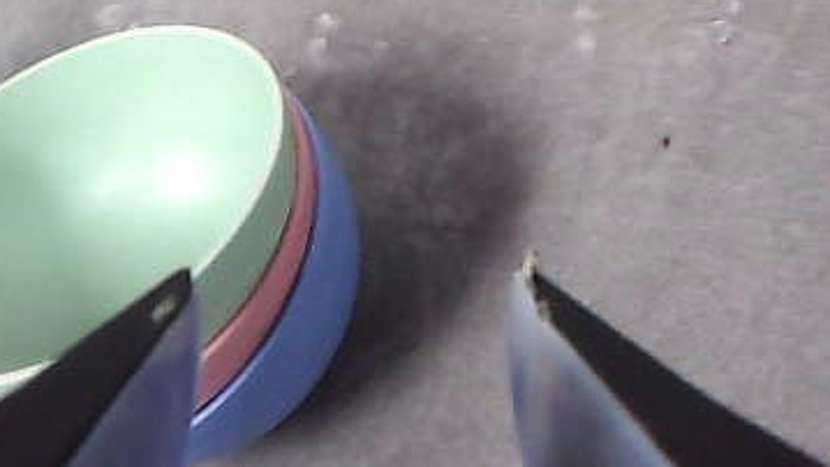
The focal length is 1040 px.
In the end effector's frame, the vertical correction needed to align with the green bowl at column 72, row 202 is 11.0 cm down.
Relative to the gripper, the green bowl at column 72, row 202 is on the left.
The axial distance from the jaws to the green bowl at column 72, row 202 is 24.1 cm.
